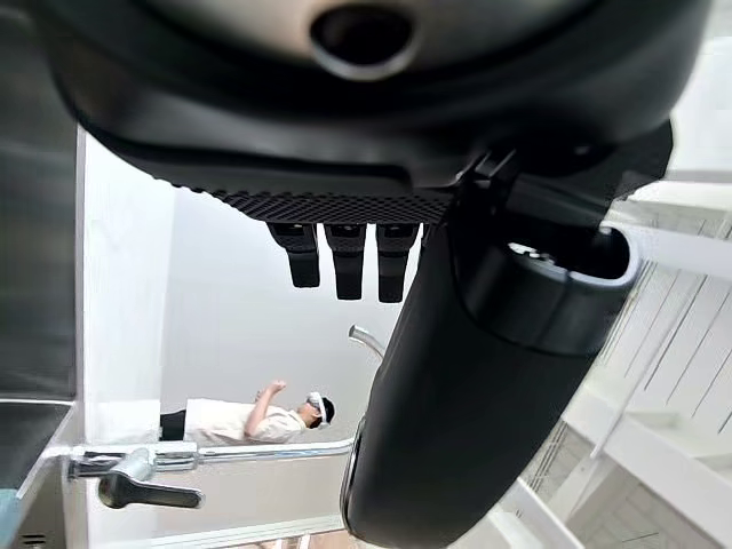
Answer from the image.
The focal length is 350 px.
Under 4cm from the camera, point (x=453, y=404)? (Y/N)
N
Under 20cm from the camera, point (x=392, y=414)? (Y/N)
Y
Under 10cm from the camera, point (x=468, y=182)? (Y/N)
Y
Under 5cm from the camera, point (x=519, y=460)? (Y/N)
N
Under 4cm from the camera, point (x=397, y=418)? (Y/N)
N
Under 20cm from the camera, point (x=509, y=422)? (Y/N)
Y
